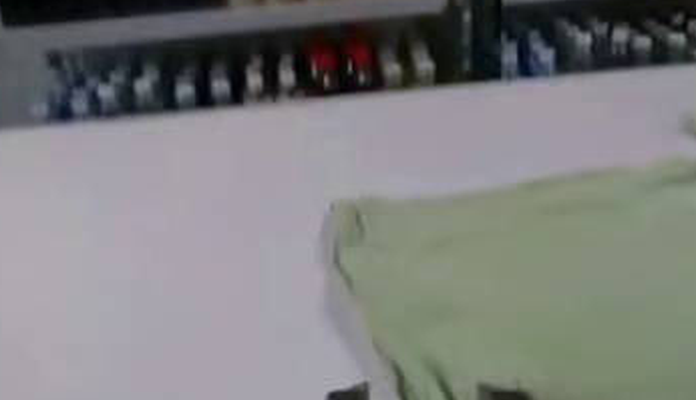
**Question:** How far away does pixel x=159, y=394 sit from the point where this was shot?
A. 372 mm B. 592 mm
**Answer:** A.

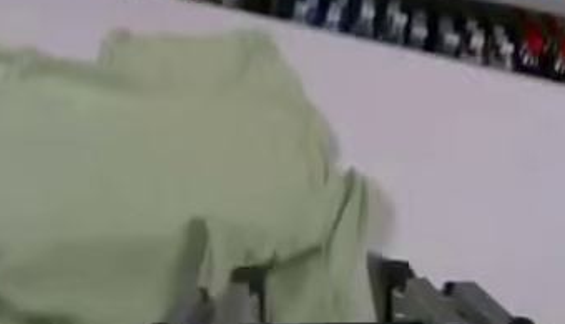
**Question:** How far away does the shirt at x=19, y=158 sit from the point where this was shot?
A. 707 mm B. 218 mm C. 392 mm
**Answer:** C.

